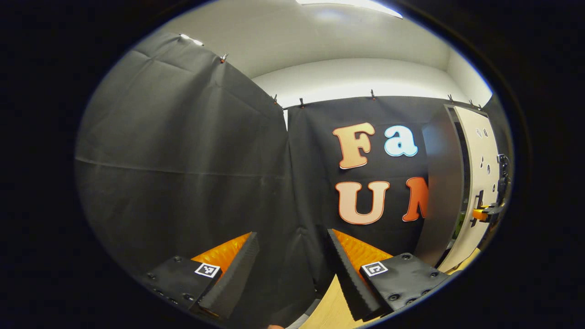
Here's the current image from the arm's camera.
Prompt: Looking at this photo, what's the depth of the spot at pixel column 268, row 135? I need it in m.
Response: 0.831

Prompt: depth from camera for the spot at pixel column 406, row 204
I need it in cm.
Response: 65.1

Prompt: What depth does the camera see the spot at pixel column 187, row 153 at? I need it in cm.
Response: 36.3

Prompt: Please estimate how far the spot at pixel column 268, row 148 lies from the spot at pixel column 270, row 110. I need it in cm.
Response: 32.0

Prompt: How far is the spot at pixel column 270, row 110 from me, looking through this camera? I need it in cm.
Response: 89.8

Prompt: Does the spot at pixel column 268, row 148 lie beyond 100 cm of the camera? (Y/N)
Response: N.

